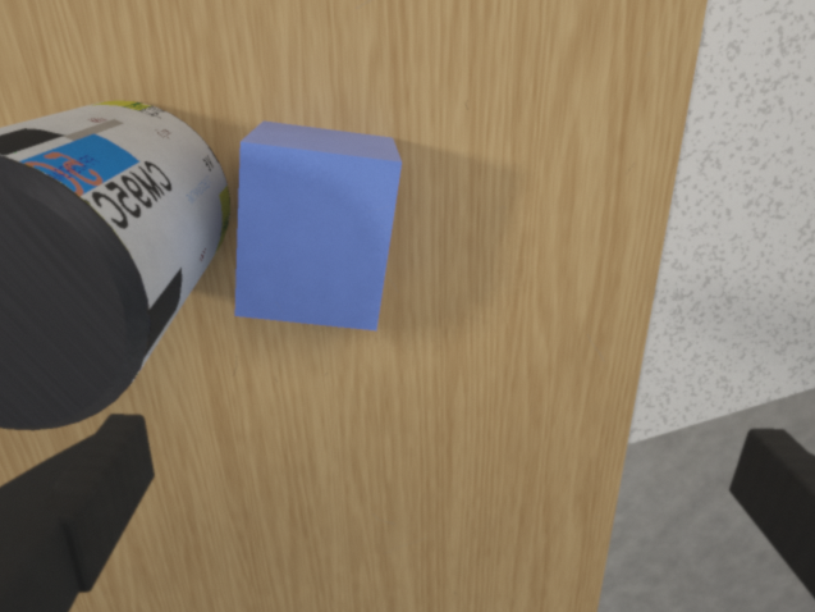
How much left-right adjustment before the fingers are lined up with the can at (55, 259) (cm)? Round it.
8 centimeters to the left
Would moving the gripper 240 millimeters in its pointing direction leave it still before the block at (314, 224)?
no
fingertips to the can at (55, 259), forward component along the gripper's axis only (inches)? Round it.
around 2 inches
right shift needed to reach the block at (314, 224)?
no
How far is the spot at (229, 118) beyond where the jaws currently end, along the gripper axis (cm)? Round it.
around 16 centimeters
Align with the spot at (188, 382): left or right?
left
